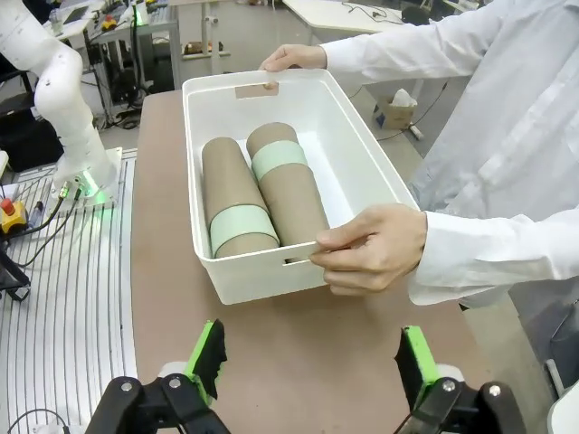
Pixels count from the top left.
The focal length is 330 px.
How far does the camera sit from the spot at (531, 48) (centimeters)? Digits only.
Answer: 39.2
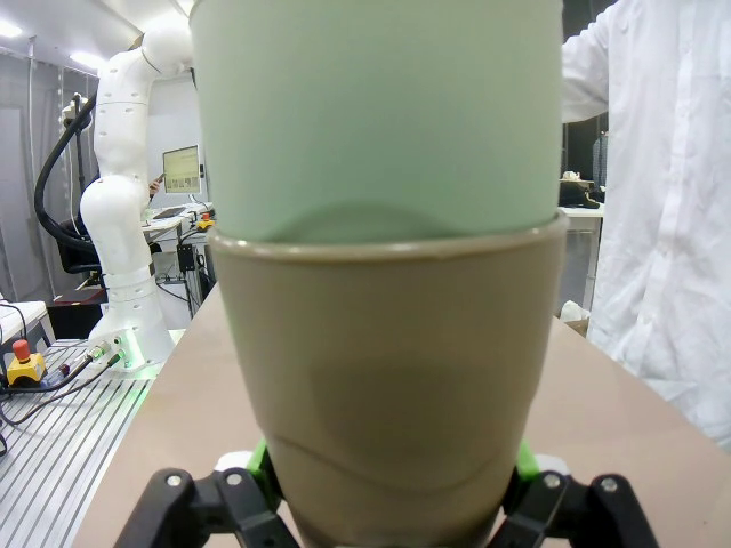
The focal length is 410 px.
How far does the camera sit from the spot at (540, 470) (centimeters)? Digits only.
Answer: 9.4
